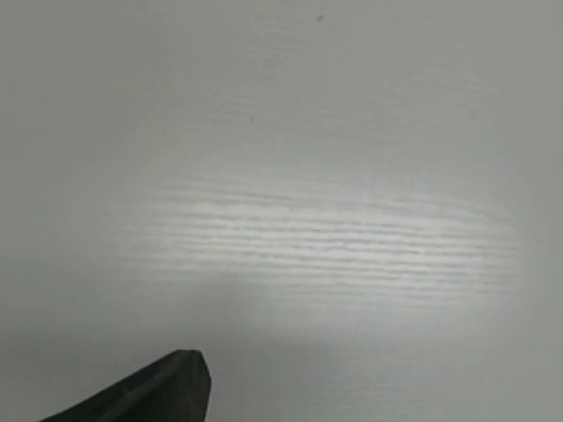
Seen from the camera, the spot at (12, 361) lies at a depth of 34.9 cm.
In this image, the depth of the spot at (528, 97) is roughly 37.9 cm.
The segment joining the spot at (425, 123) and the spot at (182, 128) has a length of 12.0 cm.
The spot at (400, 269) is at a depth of 36.6 cm.
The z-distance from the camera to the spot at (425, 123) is 37.3 cm.
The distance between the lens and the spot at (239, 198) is 36.3 cm.
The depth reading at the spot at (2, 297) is 35.2 cm.
